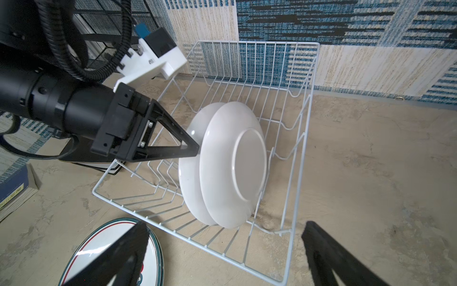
Question: What is the forward (approach-axis) distance from the jaw tips to the round white plate at (113, 229)? Use cm. Roughly is fine. Write numbers in words.
Answer: sixteen centimetres

Question: Looking at this frame, should the TCP go left to align with the similar hose at (50, 11)?
Answer: yes

Question: As viewed from the wrist camera, by how much is the similar hose at (50, 11) above or below the gripper's line? Use cm. Roughly is fine. Write numbers in words.
Answer: up by eleven centimetres

